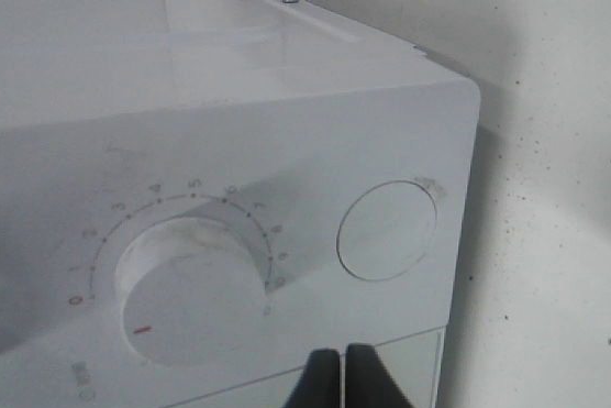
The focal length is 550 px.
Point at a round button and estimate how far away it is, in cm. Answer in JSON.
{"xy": [386, 230], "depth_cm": 16.3}
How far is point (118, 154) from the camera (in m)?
0.127
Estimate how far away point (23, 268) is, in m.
0.131
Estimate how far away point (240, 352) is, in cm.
16.7
